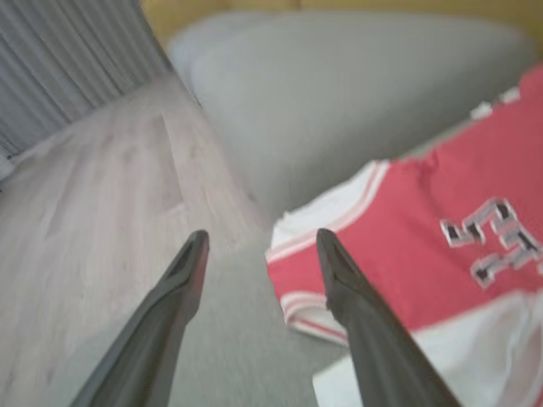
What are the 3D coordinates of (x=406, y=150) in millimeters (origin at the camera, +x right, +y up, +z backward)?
(219, 86, -457)

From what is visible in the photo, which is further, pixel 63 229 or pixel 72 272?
pixel 63 229

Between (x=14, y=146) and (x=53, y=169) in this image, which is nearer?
(x=53, y=169)

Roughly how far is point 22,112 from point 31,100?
16.2 cm

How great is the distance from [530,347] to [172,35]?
2783 millimetres

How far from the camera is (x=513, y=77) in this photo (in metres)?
0.475

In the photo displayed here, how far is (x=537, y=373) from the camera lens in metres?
0.135

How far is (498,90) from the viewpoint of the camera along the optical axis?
1.548 feet

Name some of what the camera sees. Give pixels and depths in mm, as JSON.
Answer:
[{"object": "floor", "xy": [69, 198], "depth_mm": 1471}]

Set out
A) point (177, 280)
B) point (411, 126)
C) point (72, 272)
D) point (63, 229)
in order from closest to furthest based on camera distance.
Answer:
1. point (177, 280)
2. point (411, 126)
3. point (72, 272)
4. point (63, 229)

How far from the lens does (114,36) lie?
2.671 m

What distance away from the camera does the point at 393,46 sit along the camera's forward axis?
54.8 centimetres

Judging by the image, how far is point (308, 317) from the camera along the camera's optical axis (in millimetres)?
204

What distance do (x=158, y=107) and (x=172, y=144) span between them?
808 millimetres

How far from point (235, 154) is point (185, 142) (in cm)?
88.3

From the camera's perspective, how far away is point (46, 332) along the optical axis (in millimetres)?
802

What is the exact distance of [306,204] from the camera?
464mm

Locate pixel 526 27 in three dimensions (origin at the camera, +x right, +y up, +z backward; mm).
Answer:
(500, 346, -541)
